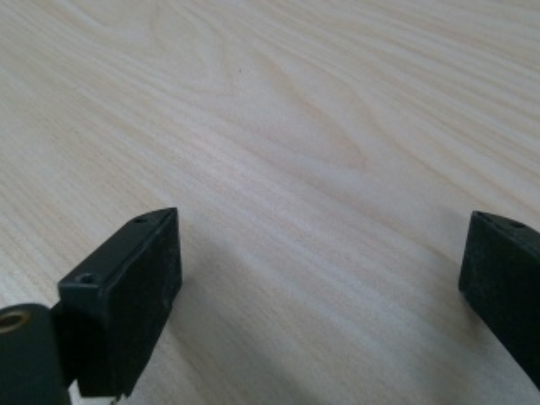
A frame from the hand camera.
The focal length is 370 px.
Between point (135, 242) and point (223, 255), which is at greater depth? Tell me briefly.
point (223, 255)
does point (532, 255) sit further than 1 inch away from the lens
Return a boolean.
true
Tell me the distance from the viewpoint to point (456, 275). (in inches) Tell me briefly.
It's roughly 4.0 inches from the lens.
